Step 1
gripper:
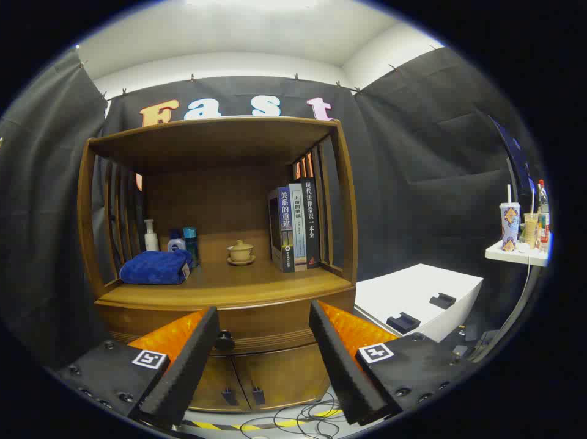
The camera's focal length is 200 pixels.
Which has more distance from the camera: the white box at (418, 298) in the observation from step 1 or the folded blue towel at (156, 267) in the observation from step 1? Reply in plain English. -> Looks like the white box.
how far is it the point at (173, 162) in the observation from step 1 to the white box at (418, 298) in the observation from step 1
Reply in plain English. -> My estimate is 95.9 centimeters.
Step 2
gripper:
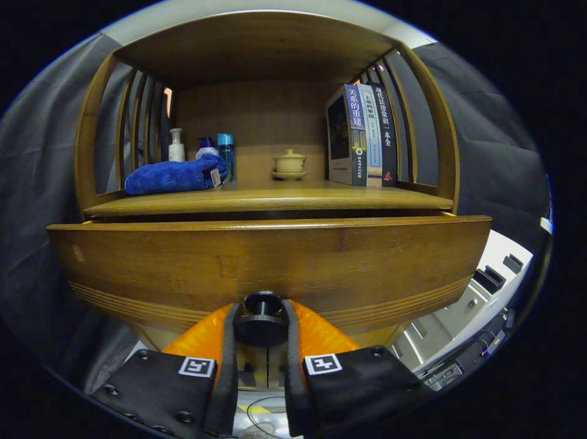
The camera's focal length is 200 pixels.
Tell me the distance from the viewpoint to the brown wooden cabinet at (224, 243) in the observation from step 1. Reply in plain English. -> 66.4 centimeters from the camera.
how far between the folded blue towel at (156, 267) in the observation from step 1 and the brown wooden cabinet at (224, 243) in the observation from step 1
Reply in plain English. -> My estimate is 29.2 centimeters.
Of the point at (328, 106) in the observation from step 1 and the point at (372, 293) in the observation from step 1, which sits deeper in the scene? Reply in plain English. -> The point at (328, 106) in the observation from step 1, by depth.
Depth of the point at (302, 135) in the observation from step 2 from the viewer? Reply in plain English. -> That's 52.5 centimeters.
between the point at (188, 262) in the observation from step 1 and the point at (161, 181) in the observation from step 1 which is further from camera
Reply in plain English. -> The point at (161, 181) in the observation from step 1, by depth.
